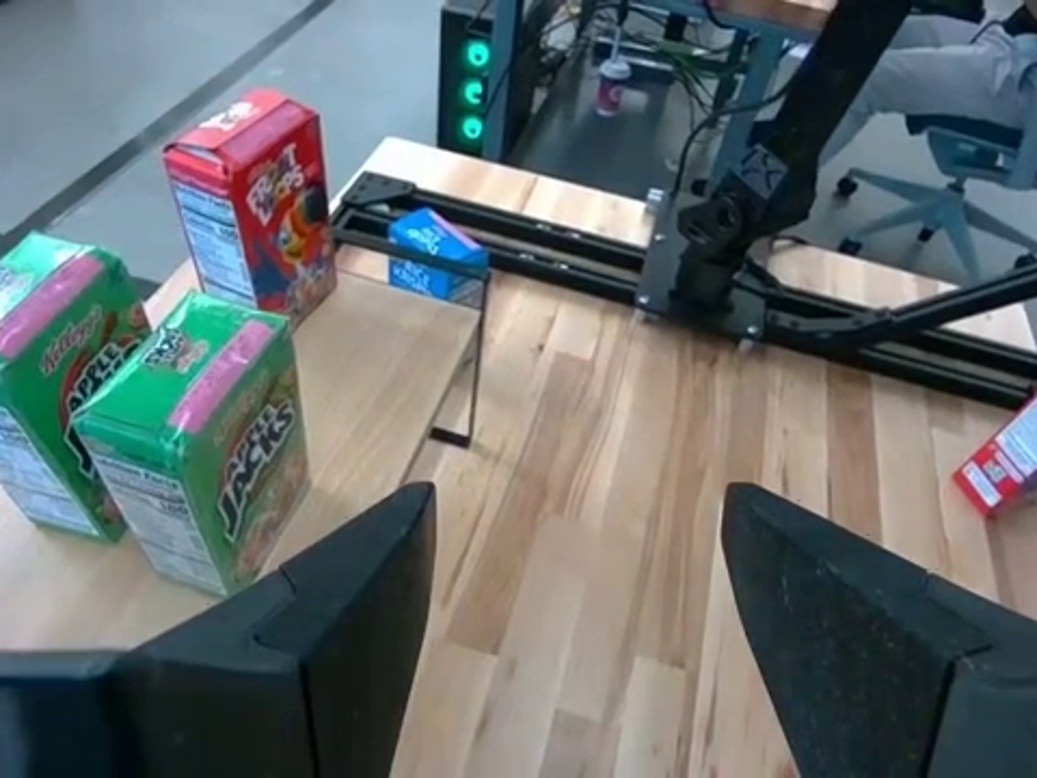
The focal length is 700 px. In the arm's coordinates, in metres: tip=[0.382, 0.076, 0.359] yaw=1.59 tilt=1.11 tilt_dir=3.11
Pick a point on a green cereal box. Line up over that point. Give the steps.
Green cereal box: pixel (191, 424)
Spot straight below the gripper: below the image
Offset right in the image ≈ -0.114 m
Offset up in the image ≈ 0.092 m
Image right, in the arm's axes = (cos(yaw), sin(yaw)) = (cos(1.59), sin(1.59)) = (-0.019, 1.000)
Image up, in the arm's axes = (-sin(yaw), cos(yaw)) = (-1.000, -0.019)
Move = offset right · image right + offset up · image up = -0.114 · (-0.019, 1.000) + 0.092 · (-1.000, -0.019) = (-0.090, -0.116) m
Target = tip + move = (0.382, 0.076) + (-0.090, -0.116) = (0.292, -0.040) m
Distance to move = √((-0.090)² + (-0.116)²) = 0.147 m
Lined up already (within 0.02 m)? 0.147 ≥ 0.02, so no
